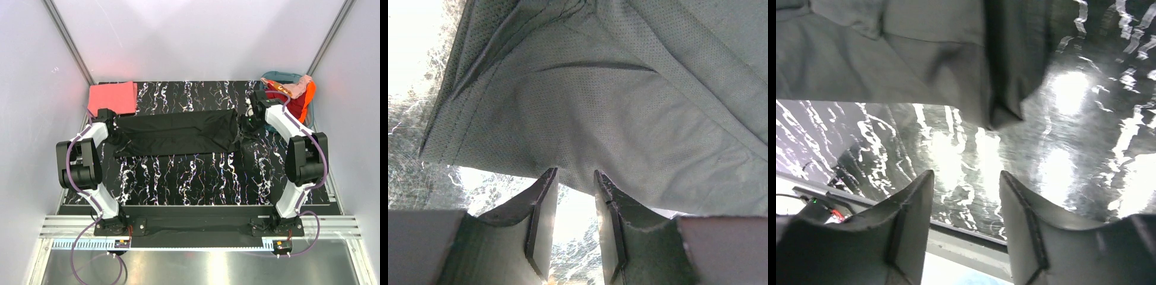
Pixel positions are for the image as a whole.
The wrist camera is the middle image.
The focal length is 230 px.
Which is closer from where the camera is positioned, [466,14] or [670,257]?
[670,257]

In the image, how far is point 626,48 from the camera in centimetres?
11.5

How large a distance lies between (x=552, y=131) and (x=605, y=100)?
3.6 centimetres

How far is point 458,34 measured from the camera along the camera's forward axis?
9.6cm

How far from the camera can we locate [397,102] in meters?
0.11

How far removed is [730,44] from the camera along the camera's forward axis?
0.14 m

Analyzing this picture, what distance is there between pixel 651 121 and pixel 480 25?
11.6cm

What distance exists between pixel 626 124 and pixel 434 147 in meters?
0.11

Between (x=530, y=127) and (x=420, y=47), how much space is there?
0.06 meters

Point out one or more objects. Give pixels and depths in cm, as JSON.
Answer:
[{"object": "cloth", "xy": [625, 107], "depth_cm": 13.8}]

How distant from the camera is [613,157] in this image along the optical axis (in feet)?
0.53

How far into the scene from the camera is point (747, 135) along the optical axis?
0.21 meters

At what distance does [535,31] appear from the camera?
104 millimetres

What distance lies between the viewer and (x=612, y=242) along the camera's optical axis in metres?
0.07

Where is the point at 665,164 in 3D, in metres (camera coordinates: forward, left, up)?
(0.183, -0.068, -0.016)

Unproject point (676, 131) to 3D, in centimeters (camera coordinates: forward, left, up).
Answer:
(17.5, -7.4, 1.0)

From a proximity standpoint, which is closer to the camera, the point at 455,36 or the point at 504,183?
the point at 455,36

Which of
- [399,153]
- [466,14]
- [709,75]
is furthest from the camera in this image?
[709,75]
